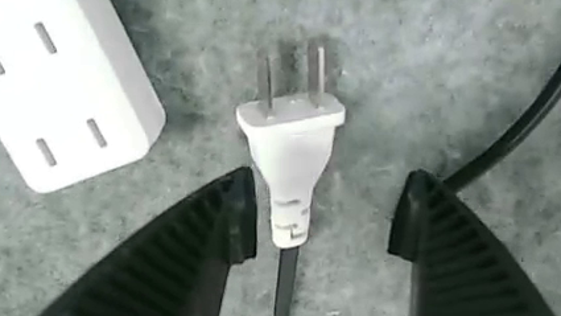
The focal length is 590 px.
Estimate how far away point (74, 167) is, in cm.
12.8
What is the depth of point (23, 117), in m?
0.124
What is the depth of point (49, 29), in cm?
11.8
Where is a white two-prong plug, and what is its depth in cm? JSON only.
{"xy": [291, 131], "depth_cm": 13.4}
